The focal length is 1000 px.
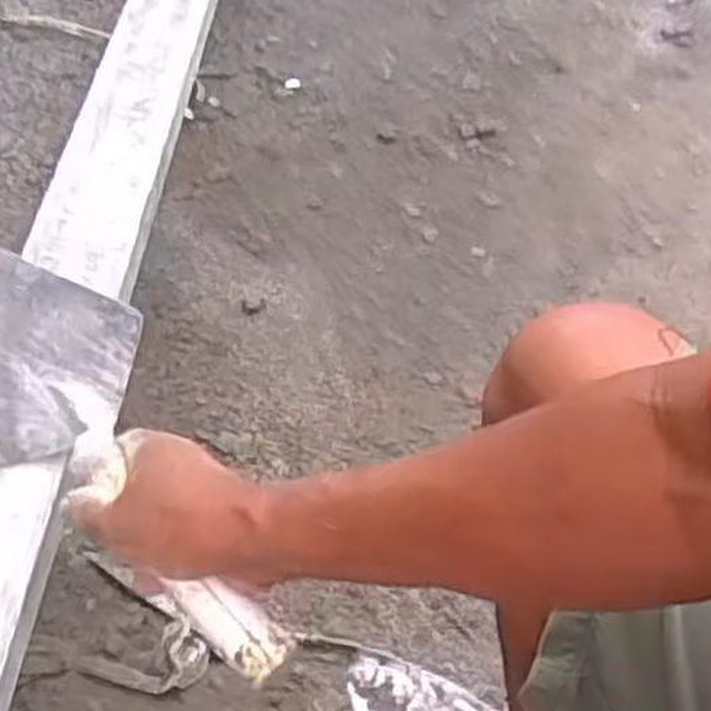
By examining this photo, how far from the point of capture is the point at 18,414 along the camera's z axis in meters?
0.630

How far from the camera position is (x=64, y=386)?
629mm

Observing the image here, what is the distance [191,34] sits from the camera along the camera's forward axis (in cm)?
103.5

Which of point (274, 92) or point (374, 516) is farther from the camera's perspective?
point (274, 92)

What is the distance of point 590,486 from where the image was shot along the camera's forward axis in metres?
0.386

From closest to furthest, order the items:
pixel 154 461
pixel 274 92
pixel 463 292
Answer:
1. pixel 154 461
2. pixel 463 292
3. pixel 274 92

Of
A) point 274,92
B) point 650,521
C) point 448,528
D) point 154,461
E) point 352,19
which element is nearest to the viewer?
point 650,521

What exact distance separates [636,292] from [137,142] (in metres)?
0.569

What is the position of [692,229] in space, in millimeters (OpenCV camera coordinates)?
(385, -144, 1129)

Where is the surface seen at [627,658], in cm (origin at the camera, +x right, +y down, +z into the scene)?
(13.8, 15.3, 50.0)

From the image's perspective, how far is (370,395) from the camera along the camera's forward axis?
38.99 inches

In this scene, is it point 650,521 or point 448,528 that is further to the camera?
point 448,528

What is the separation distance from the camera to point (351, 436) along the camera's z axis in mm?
948

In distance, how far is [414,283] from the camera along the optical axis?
42.18 inches

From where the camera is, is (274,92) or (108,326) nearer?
(108,326)

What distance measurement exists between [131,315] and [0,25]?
2.765 feet

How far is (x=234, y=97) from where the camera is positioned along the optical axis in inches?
49.56

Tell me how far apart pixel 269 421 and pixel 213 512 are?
1.465ft

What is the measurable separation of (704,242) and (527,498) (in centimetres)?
82.0

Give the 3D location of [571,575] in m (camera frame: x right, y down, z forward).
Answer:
(0.087, 0.089, 0.401)

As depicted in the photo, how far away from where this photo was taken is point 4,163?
113.5cm

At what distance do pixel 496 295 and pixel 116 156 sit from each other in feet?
1.412

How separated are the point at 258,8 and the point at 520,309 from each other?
2.052 feet
